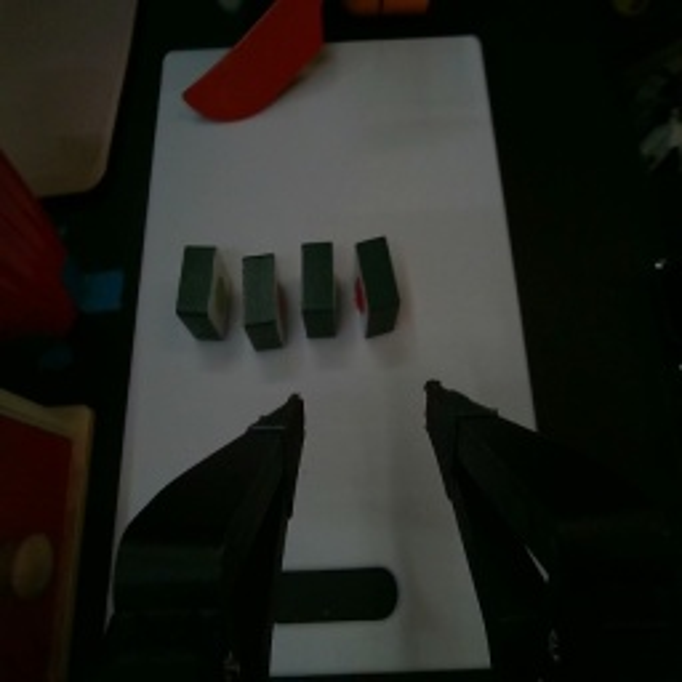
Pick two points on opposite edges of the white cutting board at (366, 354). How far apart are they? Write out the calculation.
True size ≈ 26.3 cm
Opposite edges: (137, 334), (524, 369)
Size in the image = √((524 − 137)² + (369 − 334)²) = 389 px
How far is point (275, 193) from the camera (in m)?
0.31
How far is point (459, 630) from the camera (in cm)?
24.3
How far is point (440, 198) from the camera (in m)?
0.31
